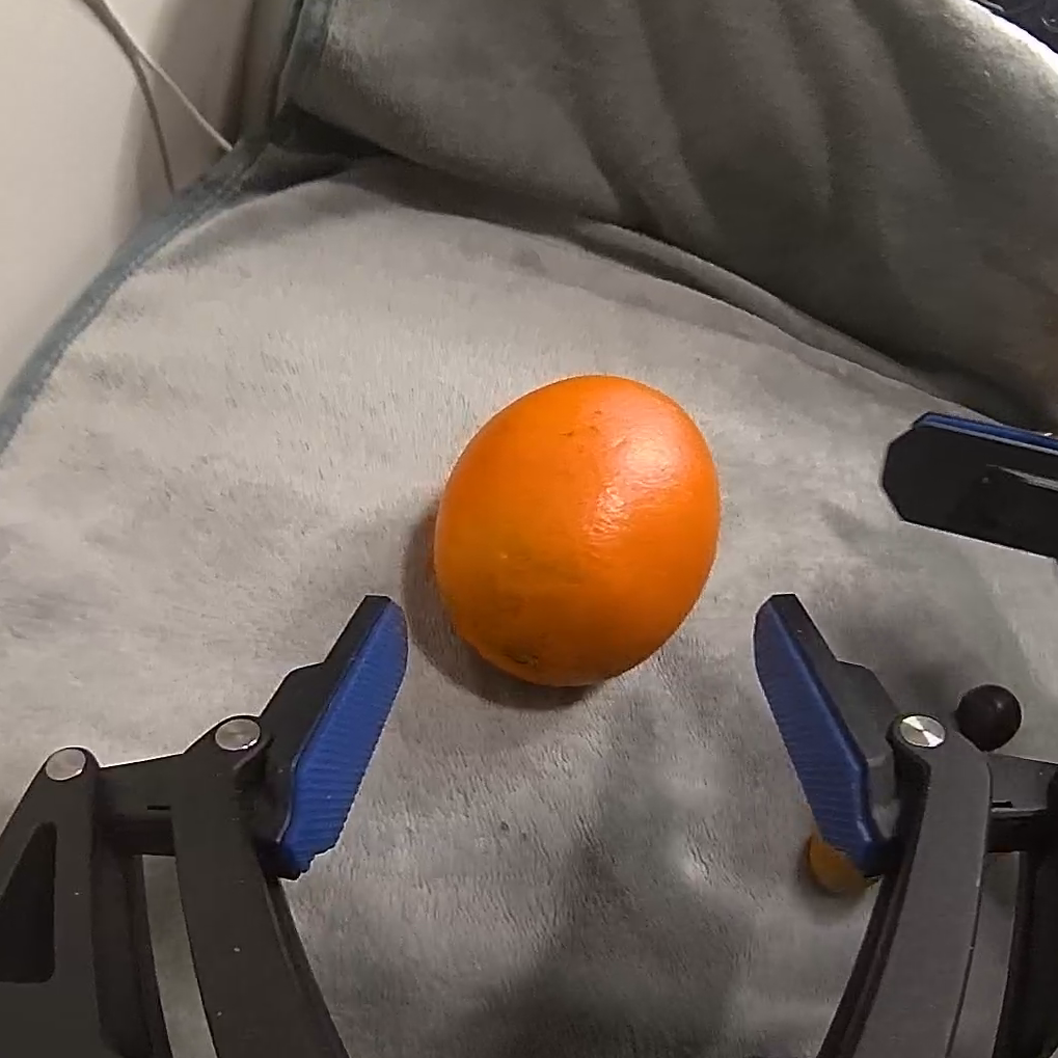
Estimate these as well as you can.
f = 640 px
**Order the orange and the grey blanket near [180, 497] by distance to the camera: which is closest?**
The orange

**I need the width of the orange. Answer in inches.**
2.3 in

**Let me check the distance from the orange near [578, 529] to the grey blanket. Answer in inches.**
4.1 in

